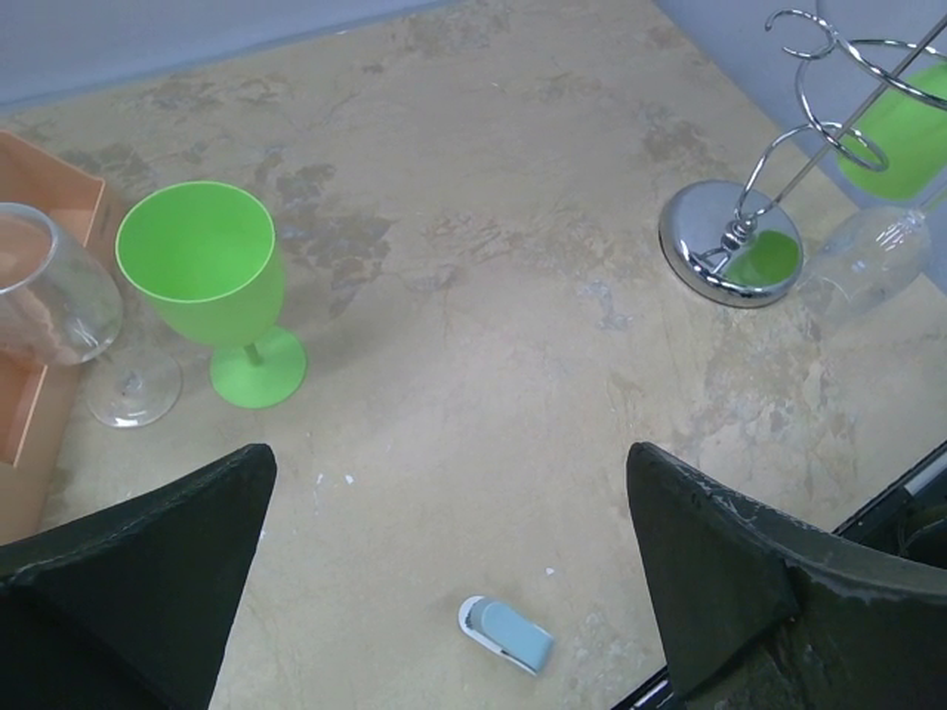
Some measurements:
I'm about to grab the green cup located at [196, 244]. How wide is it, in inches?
About 2.9 in.
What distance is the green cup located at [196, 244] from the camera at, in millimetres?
About 359 mm.
